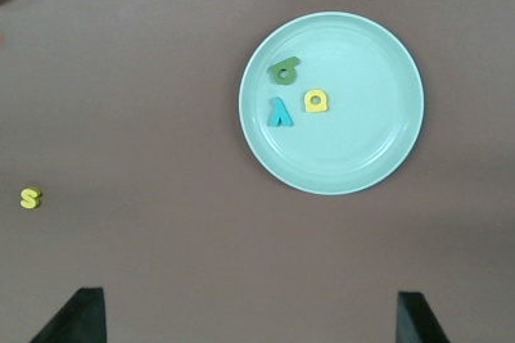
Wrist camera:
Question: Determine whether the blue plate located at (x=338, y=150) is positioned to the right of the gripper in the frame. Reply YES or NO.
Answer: YES.

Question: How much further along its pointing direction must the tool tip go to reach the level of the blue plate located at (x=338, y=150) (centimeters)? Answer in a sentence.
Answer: Depth-wise, along the approach, the blue plate located at (x=338, y=150) lies in front of the fingers by 40.0cm.

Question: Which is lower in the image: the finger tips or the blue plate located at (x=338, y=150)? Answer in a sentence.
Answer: The finger tips are lower in the image.

